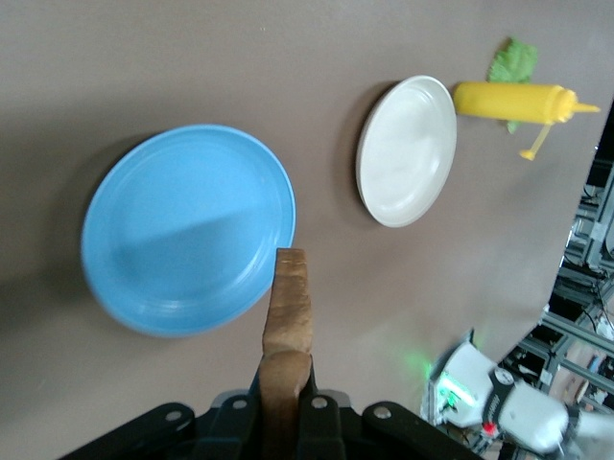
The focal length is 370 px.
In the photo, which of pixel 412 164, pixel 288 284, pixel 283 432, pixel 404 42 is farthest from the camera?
pixel 412 164

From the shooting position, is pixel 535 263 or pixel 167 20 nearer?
pixel 167 20

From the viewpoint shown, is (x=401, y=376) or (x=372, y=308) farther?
(x=401, y=376)

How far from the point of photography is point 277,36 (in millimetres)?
354

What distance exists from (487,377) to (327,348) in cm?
51.1

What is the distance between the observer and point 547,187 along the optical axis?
100.4 centimetres

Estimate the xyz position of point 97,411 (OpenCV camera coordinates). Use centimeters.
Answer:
(-20.7, 17.3, 35.9)

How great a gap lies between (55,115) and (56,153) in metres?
0.03

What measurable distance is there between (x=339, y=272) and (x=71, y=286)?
0.33 metres

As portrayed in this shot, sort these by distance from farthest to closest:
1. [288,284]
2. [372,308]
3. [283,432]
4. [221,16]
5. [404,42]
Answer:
[372,308] > [404,42] > [221,16] > [288,284] > [283,432]

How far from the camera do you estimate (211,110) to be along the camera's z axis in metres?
0.34

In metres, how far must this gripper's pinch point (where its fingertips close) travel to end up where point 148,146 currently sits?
0.22

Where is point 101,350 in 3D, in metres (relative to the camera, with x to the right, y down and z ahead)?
(-0.194, 0.108, 0.342)

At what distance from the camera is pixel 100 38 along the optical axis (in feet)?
0.88

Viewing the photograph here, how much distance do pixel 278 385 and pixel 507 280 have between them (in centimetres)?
107.9

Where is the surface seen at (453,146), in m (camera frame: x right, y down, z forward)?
(0.219, -0.135, 0.567)

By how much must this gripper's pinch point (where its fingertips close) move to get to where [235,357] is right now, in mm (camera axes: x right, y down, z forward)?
(-81, 90, 292)

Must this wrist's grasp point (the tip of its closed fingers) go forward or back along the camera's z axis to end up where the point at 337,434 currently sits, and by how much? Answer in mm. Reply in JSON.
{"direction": "back", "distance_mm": 69}

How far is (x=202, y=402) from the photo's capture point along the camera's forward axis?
44.5 cm

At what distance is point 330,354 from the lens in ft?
1.93

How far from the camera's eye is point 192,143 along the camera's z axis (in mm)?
326

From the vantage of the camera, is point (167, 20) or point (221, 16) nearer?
point (167, 20)

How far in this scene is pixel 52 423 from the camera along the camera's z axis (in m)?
0.33

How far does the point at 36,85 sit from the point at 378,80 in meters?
0.35

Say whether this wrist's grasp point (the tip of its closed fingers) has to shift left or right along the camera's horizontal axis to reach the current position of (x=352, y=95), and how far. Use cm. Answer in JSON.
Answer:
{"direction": "right", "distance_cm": 6.1}

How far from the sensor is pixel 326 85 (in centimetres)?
41.0

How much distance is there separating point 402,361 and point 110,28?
2.410 ft
